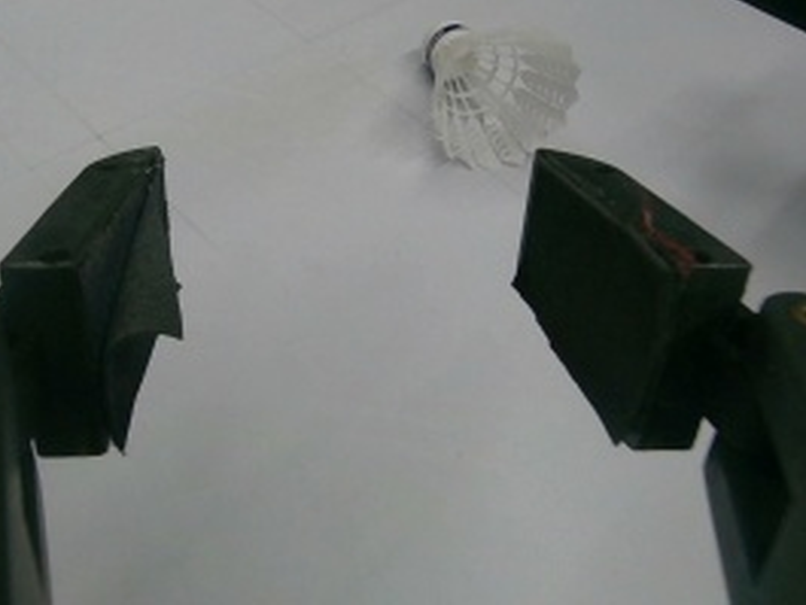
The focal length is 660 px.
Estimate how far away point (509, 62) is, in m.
0.285
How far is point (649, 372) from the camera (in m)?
0.080
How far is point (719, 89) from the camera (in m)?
0.359
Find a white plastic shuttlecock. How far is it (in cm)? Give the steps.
Position in the image: (503, 71)
Endpoints: (432, 92), (568, 105)
Size in the image = √((568 − 432)² + (105 − 92)²) = 137 px
Real size ≈ 5.8 cm
Depth = focal length × real size / size in the image = 660 × 5.8 / 137 = 27.9 cm
